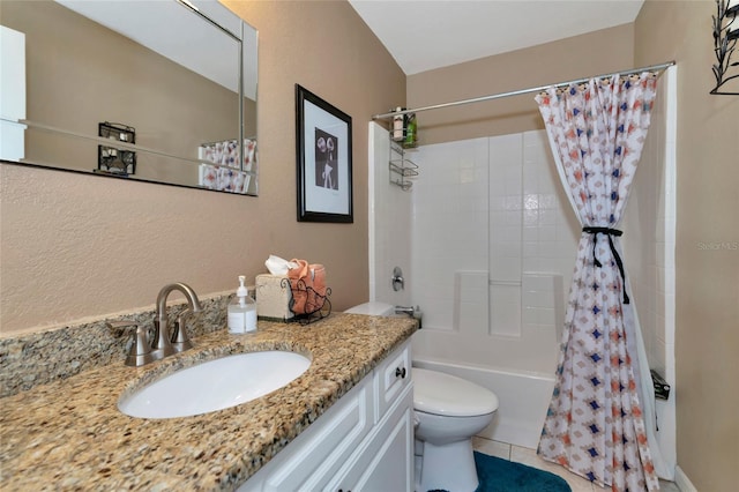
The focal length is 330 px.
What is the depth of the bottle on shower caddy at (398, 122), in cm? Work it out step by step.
Endpoints: (399, 106), (399, 142)
Actual size ≈ 23.3 cm
Size in pixels = 142 - 106 = 36 px
Distance = focal length · actual size / size in pixels = 330 · 23.3 / 36 = 213.6 cm
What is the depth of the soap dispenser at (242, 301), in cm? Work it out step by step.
Endpoints: (241, 275), (241, 334)
Actual size ≈ 16.6 cm
Size in pixels = 334 - 275 = 59 px
Distance = focal length · actual size / size in pixels = 330 · 16.6 / 59 = 92.8 cm
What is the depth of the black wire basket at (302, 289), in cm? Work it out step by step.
Endpoints: (287, 304), (331, 304)
Actual size ≈ 14.2 cm
Size in pixels = 331 - 287 = 44 px
Distance = focal length · actual size / size in pixels = 330 · 14.2 / 44 = 106.5 cm
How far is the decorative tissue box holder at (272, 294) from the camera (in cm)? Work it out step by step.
Endpoints: (272, 275), (272, 320)
Actual size ≈ 14.4 cm
Size in pixels = 320 - 275 = 45 px
Distance = focal length · actual size / size in pixels = 330 · 14.4 / 45 = 105.6 cm
